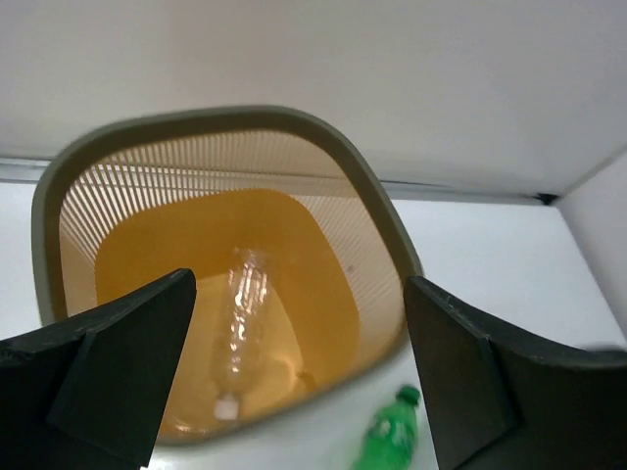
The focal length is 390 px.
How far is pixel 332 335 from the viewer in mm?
442

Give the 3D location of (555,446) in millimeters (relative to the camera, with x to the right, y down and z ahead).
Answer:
(39, 33, 61)

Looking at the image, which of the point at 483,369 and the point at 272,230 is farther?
the point at 272,230

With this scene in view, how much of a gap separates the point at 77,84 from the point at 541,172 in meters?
0.835

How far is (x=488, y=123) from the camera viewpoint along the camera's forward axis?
25.32 inches

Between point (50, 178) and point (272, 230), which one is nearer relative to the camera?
point (50, 178)

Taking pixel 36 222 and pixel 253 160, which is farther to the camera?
pixel 253 160

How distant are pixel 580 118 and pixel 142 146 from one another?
0.702 metres

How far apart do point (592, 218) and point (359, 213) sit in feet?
2.340

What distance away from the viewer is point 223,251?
1.582 ft

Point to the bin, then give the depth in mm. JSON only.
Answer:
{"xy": [364, 191], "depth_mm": 339}

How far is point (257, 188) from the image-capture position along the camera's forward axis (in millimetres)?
413

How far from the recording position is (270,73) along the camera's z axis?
0.515 meters

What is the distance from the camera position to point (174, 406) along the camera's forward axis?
46.3 cm

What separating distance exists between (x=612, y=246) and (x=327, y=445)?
0.688 metres

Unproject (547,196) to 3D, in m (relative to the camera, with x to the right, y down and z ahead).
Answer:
(0.536, -0.097, 0.875)

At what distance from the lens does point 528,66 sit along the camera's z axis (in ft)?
1.790

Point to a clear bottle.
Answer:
(240,328)

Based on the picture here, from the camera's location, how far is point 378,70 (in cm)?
52.8
